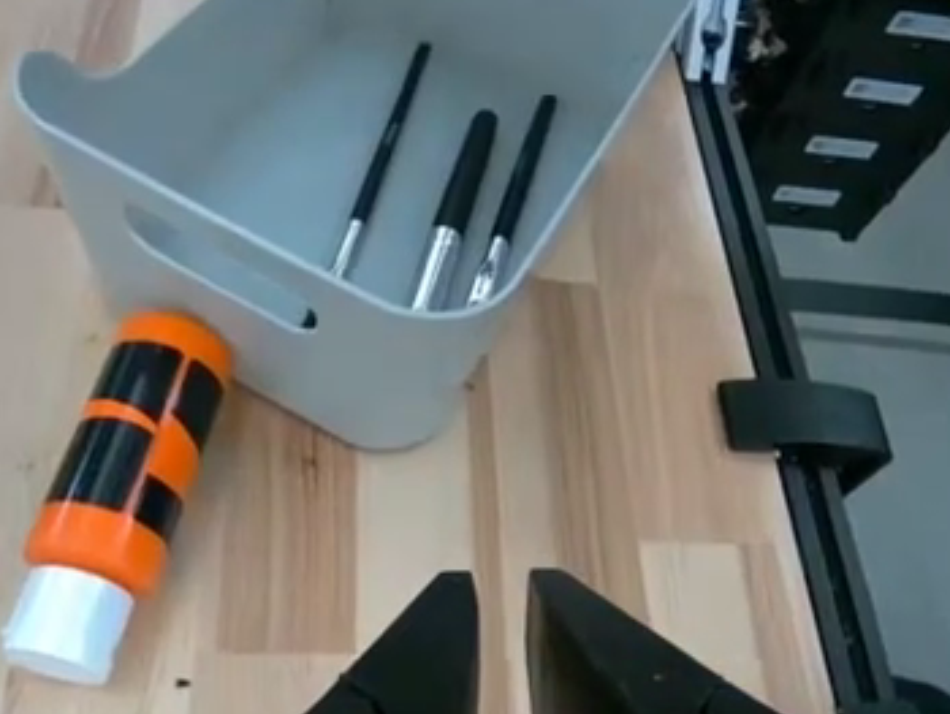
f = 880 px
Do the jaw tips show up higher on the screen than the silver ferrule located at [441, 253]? No.
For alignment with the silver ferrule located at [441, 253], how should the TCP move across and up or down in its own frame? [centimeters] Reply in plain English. The in-plane displacement between the gripper axis and the silver ferrule located at [441, 253] amounts to 0.8cm to the left and 1.9cm up.
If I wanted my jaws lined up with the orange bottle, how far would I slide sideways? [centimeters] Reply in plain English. Measured left/right from the fingertips, the orange bottle sits 8.8cm to the left.
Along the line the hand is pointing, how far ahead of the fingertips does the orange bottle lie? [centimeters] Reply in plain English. The gripper's remaining advance to be level with the orange bottle is 11.2cm.
